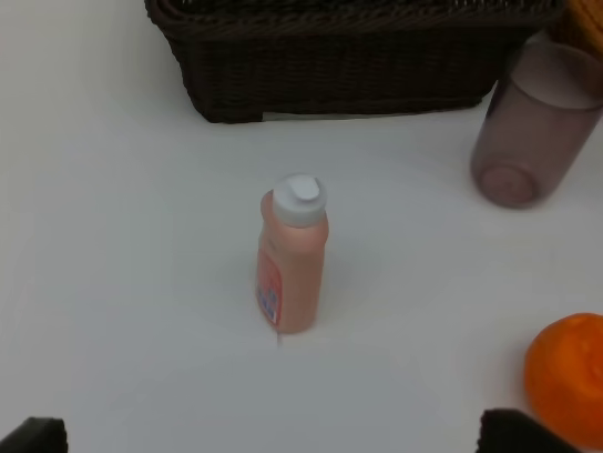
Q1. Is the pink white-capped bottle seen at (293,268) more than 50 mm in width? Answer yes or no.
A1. No.

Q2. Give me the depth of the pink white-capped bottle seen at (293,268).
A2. 365 mm, roughly.

